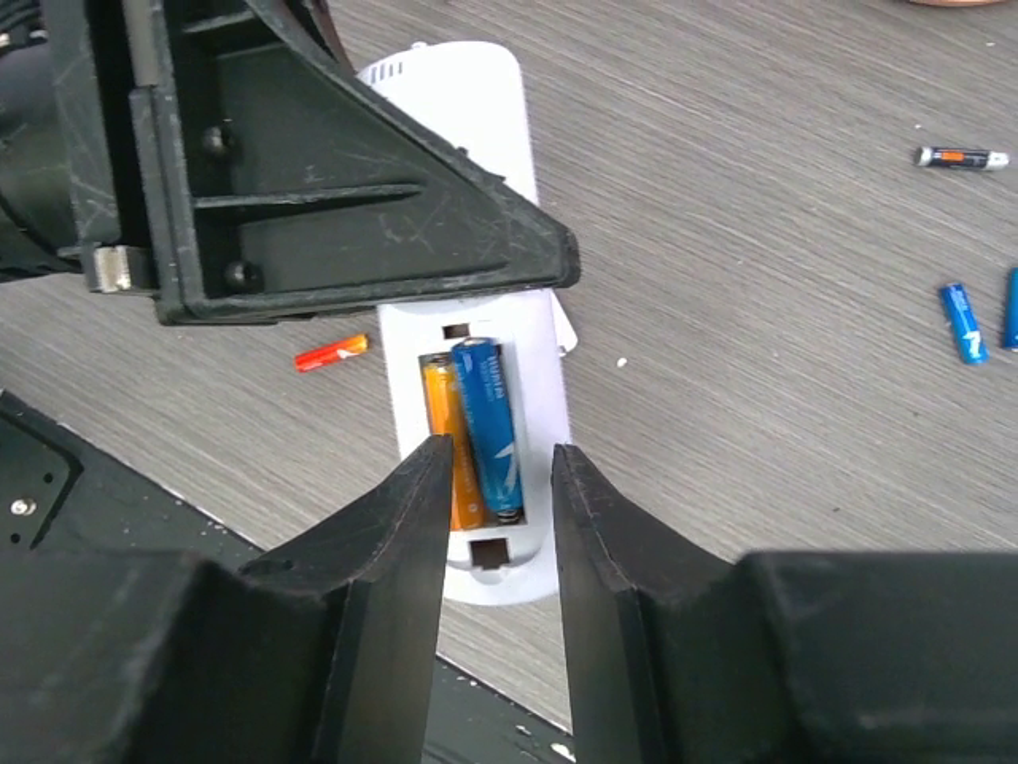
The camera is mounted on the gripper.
Input: Please work out how wide the blue battery at pixel 474,357 is. [meters] Leave out the unit.
Output: 0.011
Input: Estimate the actual length of the blue battery at pixel 474,357. [meters] Leave out the unit.
Output: 0.046
Input: How far apart, point to point, are the blue battery at pixel 474,357 and the yellow-orange battery at pixel 447,417 (meters)? Leave out the unit.
Output: 0.016
